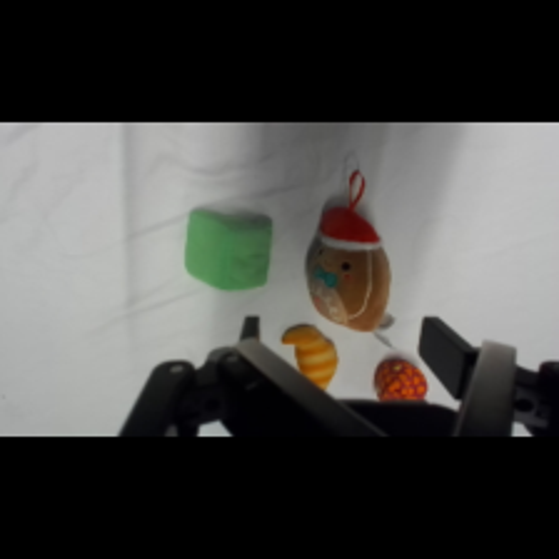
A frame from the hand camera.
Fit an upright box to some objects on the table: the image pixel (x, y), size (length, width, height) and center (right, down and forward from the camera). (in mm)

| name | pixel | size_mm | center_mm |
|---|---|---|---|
| brown gingerbread plush toy | [348, 273] | [161, 82, 91] | [74, -33, 344] |
| green cube | [223, 250] | [99, 87, 39] | [-61, -35, 364] |
| orange striped toy | [318, 360] | [90, 55, 29] | [47, 103, 422] |

